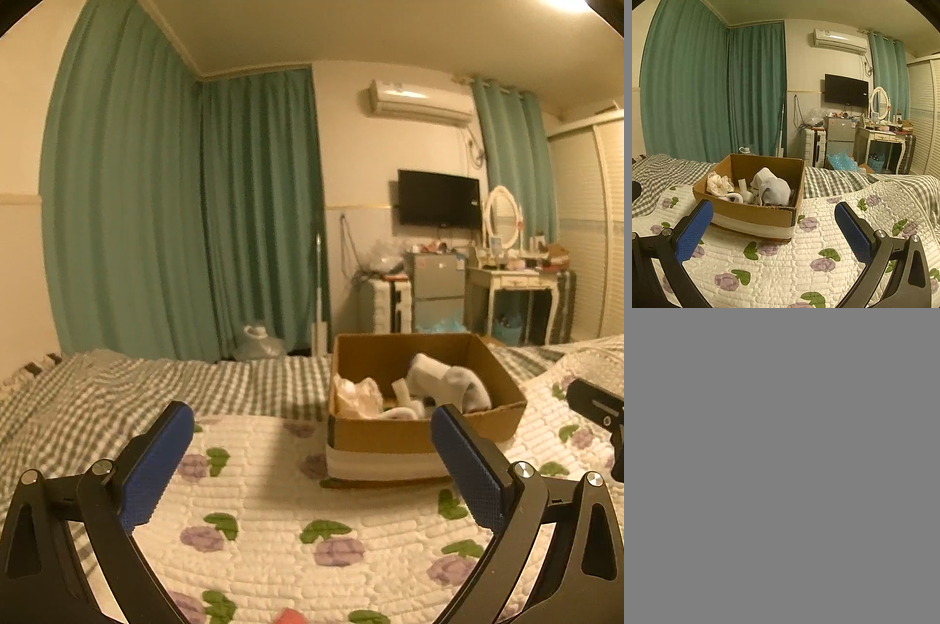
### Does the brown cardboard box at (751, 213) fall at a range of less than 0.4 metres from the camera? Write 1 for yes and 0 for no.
1

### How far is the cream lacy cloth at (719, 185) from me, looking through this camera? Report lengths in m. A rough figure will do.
0.3

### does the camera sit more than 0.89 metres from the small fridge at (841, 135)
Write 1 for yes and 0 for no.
1

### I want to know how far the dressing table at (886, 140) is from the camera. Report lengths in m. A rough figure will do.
1.7

